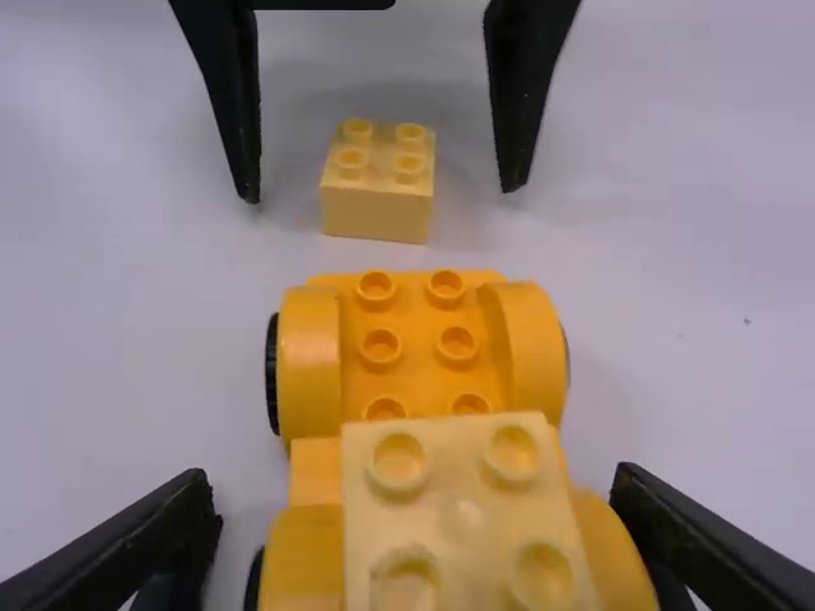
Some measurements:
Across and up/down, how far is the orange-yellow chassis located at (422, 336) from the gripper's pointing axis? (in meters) It's 0.002 m right and 0.020 m up.
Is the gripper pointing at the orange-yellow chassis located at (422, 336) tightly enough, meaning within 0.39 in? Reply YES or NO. NO
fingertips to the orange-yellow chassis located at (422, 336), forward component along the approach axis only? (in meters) Estimated 0.026 m.
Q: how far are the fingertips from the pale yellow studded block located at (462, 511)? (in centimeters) Looks like 3.0 cm.
